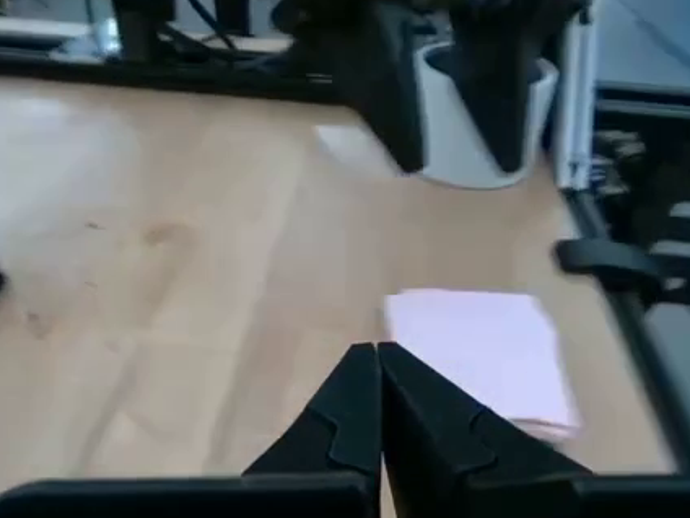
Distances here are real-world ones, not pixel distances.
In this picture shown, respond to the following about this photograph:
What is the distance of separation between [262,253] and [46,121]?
0.255 metres

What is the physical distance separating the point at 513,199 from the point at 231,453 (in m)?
0.262

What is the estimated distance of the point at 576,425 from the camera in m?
0.222

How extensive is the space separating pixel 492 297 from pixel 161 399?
6.54 inches

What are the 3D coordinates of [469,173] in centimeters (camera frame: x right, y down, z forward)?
(8.6, -5.9, 37.2)

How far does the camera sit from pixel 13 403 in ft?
0.703

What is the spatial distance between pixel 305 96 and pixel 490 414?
440 mm

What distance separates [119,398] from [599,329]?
0.236 meters

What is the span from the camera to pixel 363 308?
0.904ft

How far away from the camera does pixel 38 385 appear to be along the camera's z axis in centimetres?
22.3

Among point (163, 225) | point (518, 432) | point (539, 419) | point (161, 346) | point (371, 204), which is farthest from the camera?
point (371, 204)

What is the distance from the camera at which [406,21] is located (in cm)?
18.7

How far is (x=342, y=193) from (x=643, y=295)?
7.64 inches

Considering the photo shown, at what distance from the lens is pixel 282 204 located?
349 mm

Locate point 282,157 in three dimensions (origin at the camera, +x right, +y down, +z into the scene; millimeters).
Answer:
(-48, -77, 400)

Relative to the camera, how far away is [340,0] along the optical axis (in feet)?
0.623

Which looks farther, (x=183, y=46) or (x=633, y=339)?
(x=183, y=46)

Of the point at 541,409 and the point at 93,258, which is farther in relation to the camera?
the point at 93,258

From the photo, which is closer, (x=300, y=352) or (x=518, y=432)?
(x=518, y=432)

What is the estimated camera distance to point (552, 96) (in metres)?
0.393

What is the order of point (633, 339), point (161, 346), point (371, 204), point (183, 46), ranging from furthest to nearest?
point (183, 46) > point (371, 204) > point (633, 339) > point (161, 346)

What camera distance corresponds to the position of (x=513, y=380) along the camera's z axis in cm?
22.9

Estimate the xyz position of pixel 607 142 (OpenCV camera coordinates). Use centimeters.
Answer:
(23.2, -10.3, 47.7)
